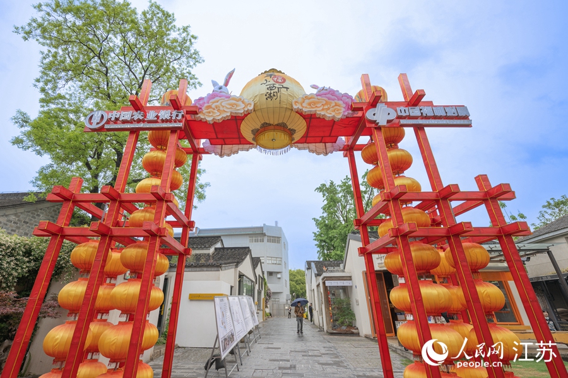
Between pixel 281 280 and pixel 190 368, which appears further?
pixel 281 280

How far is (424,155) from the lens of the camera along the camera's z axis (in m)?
4.51

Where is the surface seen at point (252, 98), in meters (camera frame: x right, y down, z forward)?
(-0.59, -1.70, 4.66)

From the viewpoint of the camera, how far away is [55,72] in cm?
1044

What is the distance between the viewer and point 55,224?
3918mm

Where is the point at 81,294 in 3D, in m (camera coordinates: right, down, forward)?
(-3.12, 1.63, 3.82)

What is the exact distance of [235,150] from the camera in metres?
6.04

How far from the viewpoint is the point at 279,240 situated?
4019cm

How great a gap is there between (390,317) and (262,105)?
11.7 m

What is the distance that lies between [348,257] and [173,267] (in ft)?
30.3

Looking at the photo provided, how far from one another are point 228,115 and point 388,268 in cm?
396

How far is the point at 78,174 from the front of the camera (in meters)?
9.66

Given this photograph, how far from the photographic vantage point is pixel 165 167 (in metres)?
4.35

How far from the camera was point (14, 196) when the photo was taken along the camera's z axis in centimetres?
1597

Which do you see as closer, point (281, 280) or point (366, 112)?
point (366, 112)

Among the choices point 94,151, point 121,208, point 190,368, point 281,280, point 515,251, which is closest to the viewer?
point 515,251

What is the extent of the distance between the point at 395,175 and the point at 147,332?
5038 millimetres

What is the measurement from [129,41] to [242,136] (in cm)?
1040

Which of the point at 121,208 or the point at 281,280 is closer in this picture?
the point at 121,208

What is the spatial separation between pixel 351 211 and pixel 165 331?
56.9ft

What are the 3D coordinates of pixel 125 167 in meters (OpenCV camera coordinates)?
(-2.86, -0.39, 4.49)

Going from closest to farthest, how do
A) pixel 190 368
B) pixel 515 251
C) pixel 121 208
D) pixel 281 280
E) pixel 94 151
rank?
pixel 515 251 → pixel 121 208 → pixel 190 368 → pixel 94 151 → pixel 281 280

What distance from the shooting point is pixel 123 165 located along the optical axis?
4.49 metres
